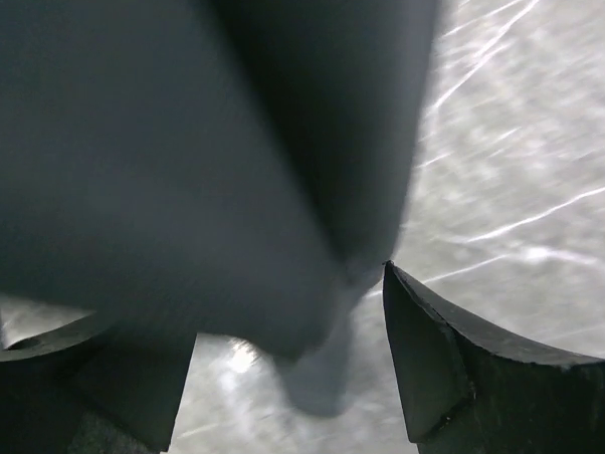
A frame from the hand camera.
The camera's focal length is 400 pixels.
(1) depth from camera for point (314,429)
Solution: about 29.4 centimetres
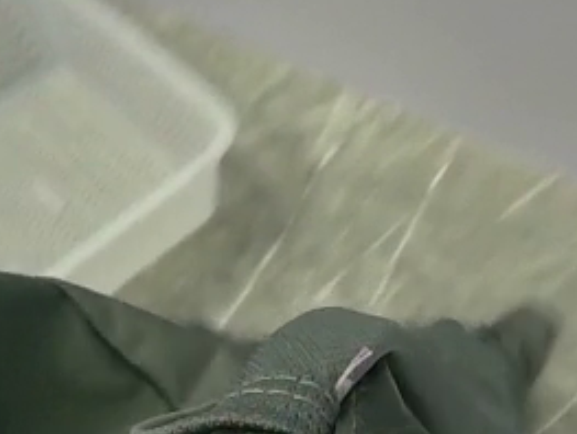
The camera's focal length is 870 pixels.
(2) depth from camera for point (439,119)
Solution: about 76.1 centimetres
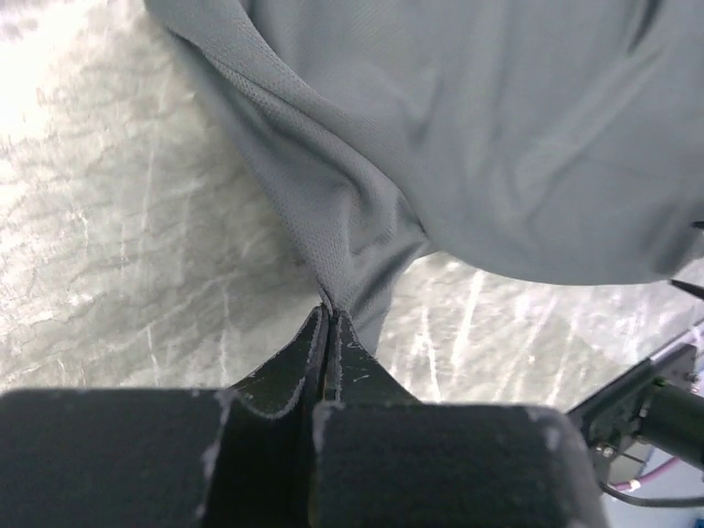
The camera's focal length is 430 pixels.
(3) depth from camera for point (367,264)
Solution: about 21.4 centimetres
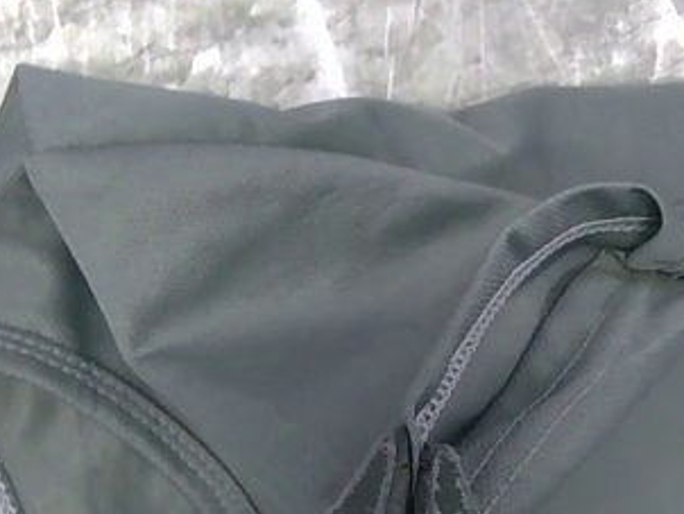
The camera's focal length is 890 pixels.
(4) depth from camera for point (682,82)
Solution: about 27.6 centimetres
